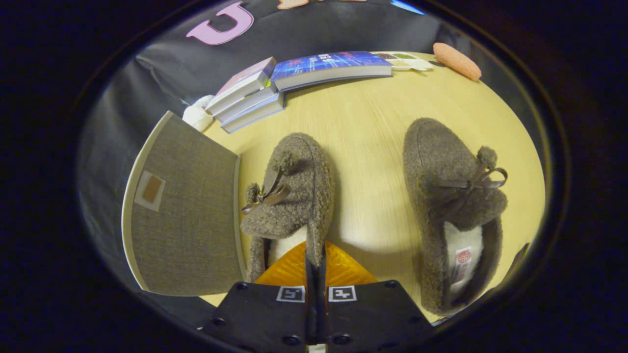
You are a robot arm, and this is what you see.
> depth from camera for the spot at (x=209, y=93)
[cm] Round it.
58
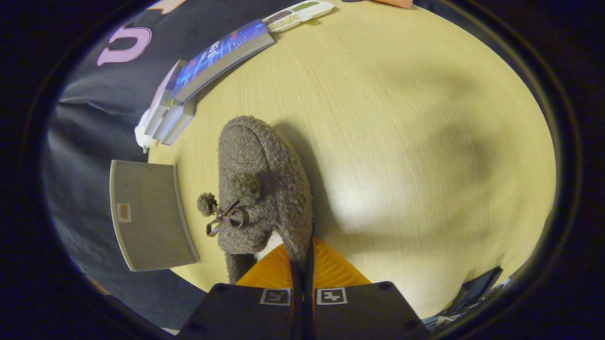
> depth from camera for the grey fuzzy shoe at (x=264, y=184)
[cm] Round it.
13
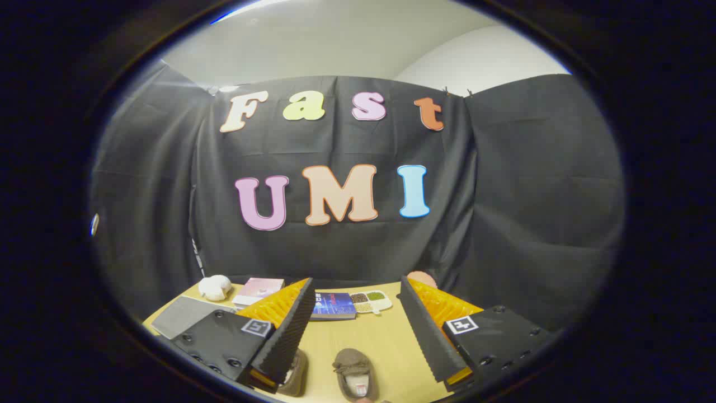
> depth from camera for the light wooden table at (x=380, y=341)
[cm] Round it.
41
